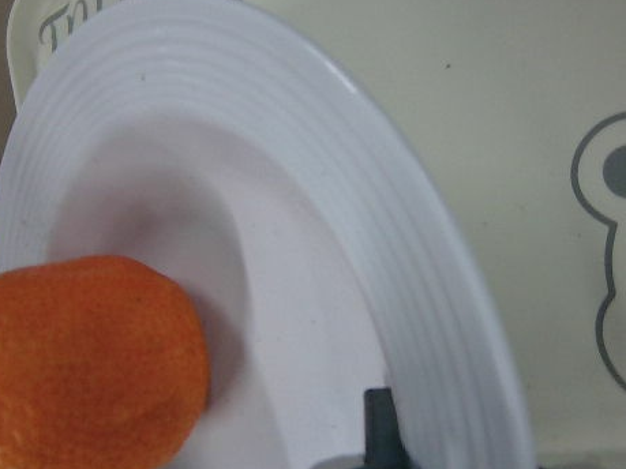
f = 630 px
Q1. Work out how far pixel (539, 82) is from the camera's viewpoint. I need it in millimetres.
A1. Approx. 197 mm

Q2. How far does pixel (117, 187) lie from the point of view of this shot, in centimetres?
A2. Approx. 19.3 cm

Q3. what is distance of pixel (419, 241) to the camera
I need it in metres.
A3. Approx. 0.116 m

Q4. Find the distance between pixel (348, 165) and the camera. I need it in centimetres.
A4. Approx. 12.2 cm

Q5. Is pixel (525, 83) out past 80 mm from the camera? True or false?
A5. True

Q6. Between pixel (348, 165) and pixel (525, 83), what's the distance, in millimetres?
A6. Approx. 106 mm

